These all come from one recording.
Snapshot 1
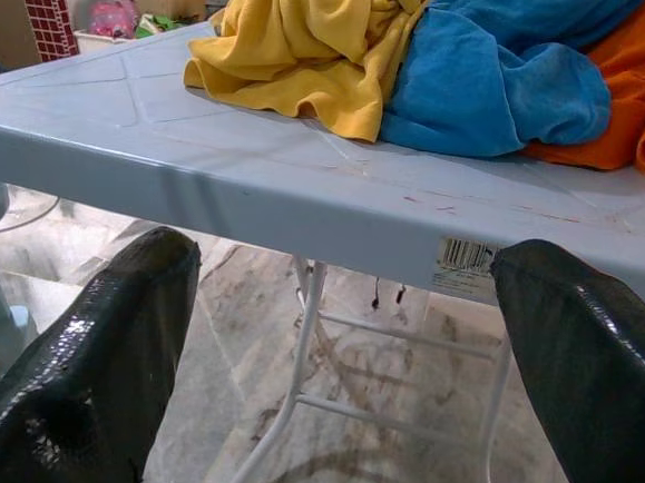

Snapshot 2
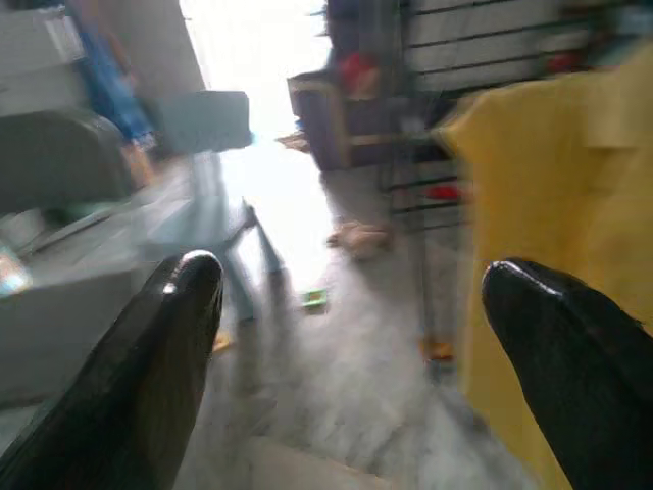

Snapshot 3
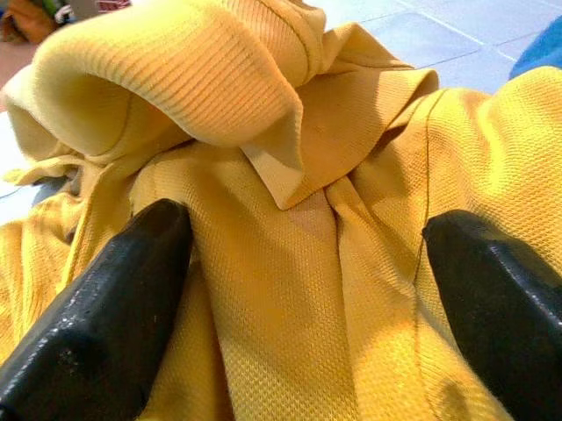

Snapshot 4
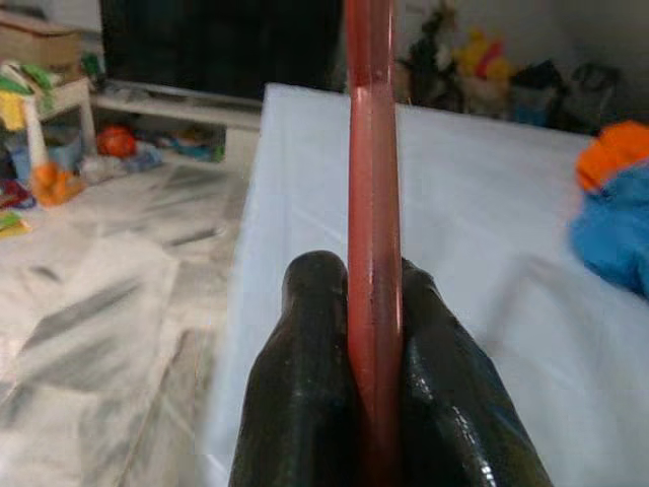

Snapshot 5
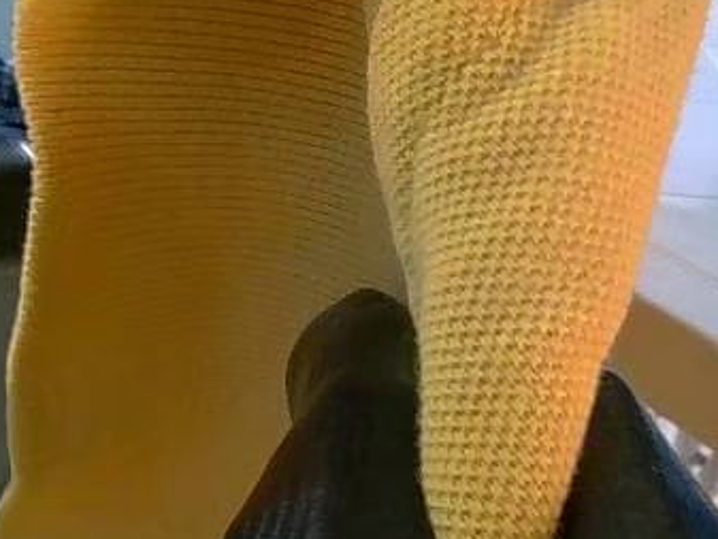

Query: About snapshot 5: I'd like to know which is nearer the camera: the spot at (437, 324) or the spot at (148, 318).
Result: The spot at (437, 324)
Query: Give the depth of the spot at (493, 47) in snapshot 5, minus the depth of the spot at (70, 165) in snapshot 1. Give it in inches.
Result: -7.6 inches
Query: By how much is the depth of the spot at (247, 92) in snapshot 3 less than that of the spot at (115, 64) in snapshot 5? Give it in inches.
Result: 1.0 inches
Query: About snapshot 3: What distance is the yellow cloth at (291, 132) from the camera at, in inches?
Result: 3.7 inches
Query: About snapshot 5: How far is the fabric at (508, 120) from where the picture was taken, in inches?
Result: 2.4 inches
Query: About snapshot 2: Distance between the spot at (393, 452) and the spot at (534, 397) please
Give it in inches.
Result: 35.5 inches
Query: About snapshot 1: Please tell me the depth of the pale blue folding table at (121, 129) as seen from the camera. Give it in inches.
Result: 10.9 inches
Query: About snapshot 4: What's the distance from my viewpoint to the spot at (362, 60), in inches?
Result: 3.0 inches
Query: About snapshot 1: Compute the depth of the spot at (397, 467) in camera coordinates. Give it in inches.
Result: 35.1 inches
